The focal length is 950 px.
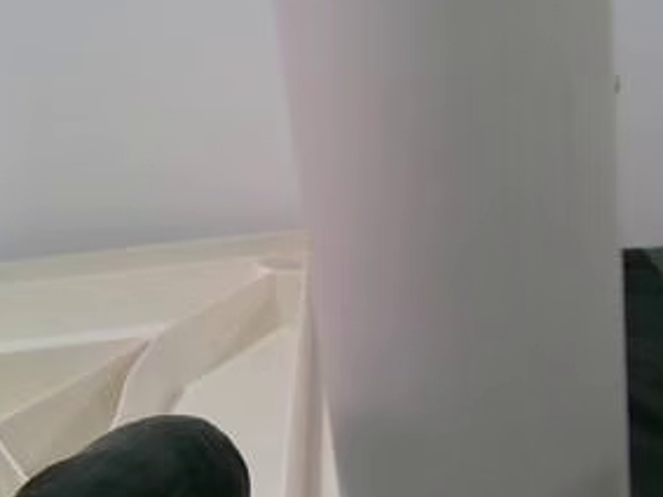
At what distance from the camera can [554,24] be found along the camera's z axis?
3.73 inches

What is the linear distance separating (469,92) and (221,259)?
0.444 m

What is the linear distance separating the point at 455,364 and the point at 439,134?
2.3 centimetres

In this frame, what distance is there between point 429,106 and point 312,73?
0.043ft

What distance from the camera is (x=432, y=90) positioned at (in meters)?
0.094

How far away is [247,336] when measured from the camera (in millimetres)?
520

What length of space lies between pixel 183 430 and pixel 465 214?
0.035 m

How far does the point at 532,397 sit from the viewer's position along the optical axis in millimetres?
100

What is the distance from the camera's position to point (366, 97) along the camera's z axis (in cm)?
9.7

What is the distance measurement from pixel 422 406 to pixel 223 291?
17.29 inches

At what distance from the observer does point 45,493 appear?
76mm

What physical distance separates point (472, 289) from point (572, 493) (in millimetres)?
28

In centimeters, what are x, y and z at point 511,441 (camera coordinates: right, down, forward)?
(2.0, 2.1, 10.1)

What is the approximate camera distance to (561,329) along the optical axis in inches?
3.96

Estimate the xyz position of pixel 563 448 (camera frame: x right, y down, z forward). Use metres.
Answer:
(0.026, 0.022, 0.103)

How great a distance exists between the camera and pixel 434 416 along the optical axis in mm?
97

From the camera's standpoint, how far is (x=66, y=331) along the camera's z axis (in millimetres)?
544

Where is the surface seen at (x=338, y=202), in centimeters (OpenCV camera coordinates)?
(0.1, -0.5, 9.9)
